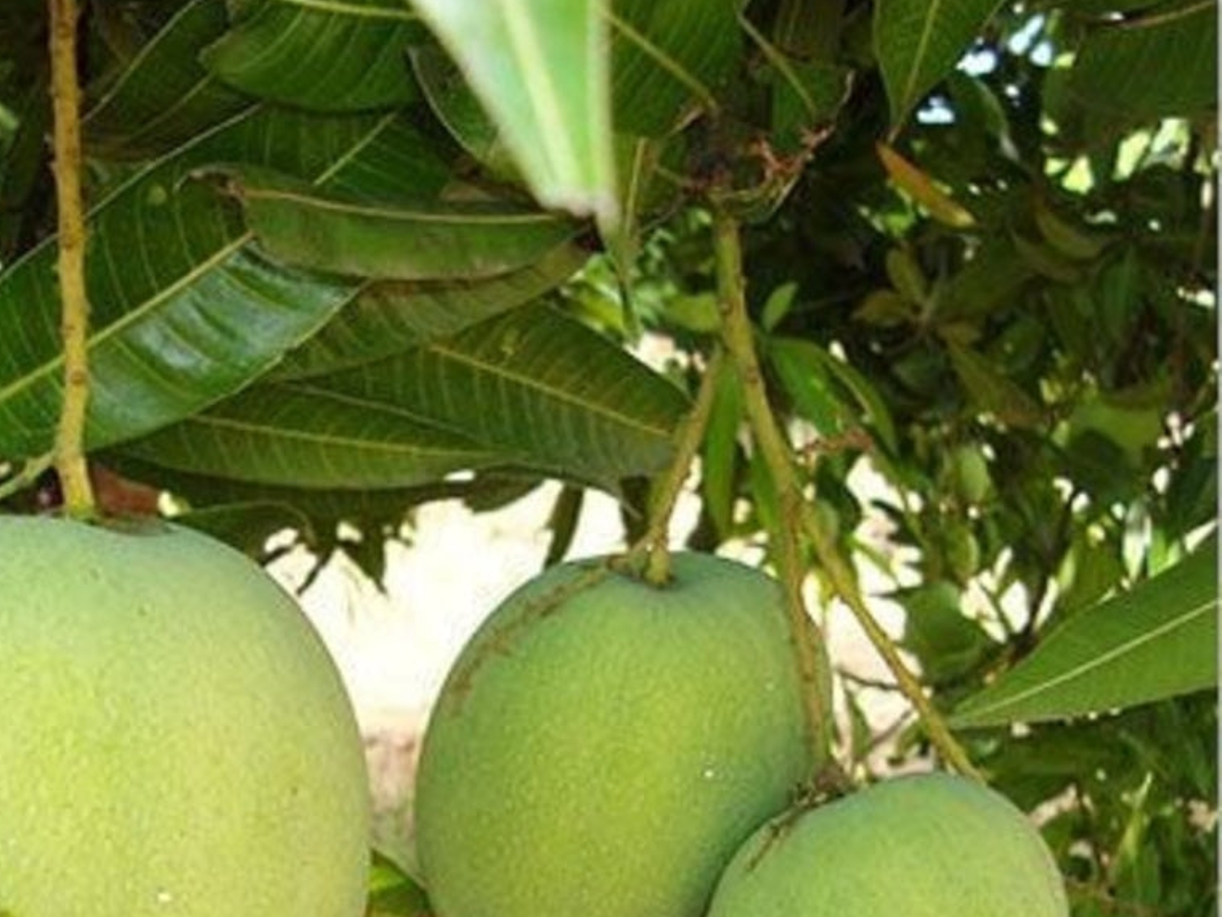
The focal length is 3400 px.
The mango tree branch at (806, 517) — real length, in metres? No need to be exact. 0.14 m
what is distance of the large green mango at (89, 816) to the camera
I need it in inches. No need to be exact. 24 in
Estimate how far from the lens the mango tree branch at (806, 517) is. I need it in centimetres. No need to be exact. 75 cm
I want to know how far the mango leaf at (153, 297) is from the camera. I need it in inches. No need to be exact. 29 in
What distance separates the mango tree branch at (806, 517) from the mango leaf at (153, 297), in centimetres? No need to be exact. 15 cm
